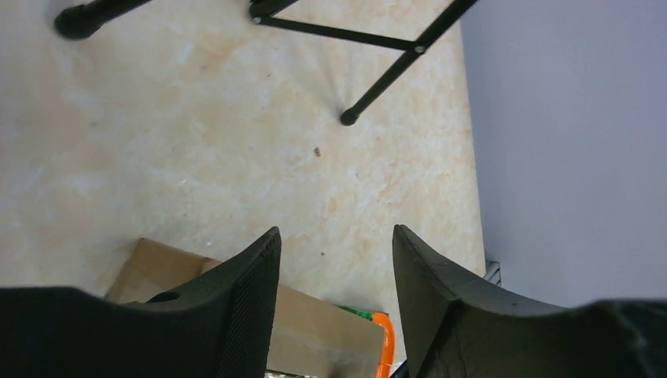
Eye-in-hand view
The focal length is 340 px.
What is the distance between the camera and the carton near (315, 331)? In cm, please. 23.2 cm
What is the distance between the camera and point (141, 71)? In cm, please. 26.3 cm
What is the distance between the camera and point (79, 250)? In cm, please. 23.5 cm
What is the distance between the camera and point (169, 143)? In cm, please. 27.8 cm
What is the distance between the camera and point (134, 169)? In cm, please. 26.0 cm
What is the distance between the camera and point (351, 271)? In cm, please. 43.7 cm
